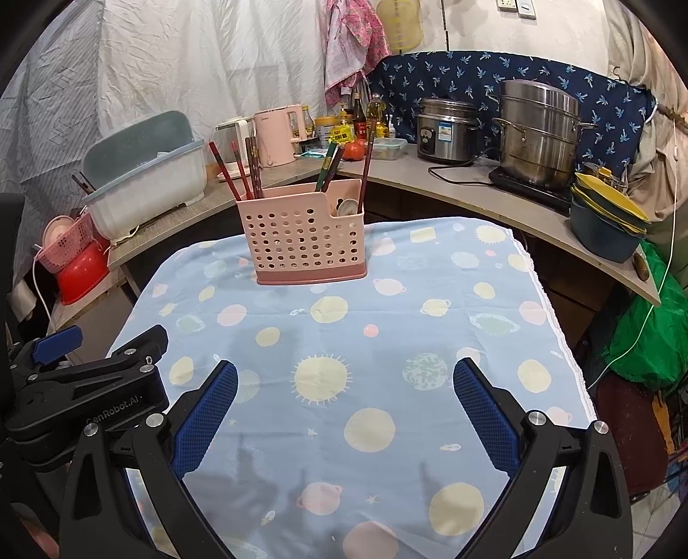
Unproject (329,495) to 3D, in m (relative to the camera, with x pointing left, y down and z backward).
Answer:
(0.016, 0.189, -0.190)

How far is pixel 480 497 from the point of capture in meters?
0.163

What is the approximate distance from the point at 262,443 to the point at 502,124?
933 mm

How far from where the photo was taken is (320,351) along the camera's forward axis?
1.060ft

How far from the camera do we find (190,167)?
608mm

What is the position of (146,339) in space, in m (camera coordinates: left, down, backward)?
(0.115, 0.029, -0.120)

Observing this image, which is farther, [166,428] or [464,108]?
[464,108]

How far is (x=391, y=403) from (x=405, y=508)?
0.115 meters

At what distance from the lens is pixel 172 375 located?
0.302 meters

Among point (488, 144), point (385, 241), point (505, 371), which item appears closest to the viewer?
point (505, 371)

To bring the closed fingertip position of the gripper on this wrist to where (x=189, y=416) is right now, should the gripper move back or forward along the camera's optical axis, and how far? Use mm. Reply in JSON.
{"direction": "back", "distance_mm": 61}

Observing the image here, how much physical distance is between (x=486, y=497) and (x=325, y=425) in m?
0.180

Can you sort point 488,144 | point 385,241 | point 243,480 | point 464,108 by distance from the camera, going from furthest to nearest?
1. point 488,144
2. point 464,108
3. point 385,241
4. point 243,480

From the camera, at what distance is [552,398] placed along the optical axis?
8.58 inches

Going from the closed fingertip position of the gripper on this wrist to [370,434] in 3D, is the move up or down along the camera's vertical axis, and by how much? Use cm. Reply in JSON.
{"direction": "down", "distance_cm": 10.7}

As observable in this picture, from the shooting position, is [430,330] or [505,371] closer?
[505,371]

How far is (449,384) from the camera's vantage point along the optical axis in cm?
26.6

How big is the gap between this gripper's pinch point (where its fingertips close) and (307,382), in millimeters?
182

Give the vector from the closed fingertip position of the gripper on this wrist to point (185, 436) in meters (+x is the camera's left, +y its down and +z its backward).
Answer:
(0.051, 0.010, 0.066)

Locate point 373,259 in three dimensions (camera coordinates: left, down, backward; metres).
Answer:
(-0.046, -0.052, -0.459)

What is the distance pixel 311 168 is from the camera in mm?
826

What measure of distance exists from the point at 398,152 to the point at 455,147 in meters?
0.228

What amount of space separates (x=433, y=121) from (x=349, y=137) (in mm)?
373

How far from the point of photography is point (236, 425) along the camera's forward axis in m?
0.250

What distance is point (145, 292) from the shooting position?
0.455 m

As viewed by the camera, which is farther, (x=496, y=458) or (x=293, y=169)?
(x=293, y=169)

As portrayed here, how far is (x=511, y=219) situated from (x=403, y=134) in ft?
3.371
